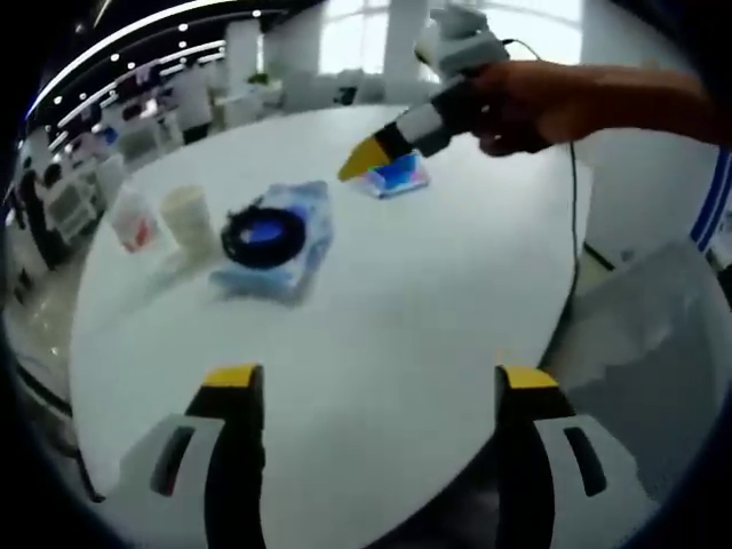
the spot at (284, 402) range from camera	17 cm
the spot at (288, 229) → the spot at (403, 225) length	16 cm
the spot at (573, 334) distance from lens	22 cm
the spot at (288, 229) or the spot at (432, 440) in front	the spot at (432, 440)
camera depth of the spot at (400, 125)	16 cm
camera depth of the spot at (403, 225)	34 cm
the spot at (508, 252) depth	32 cm
3D distance between the spot at (508, 252) and the spot at (573, 334)	16 cm
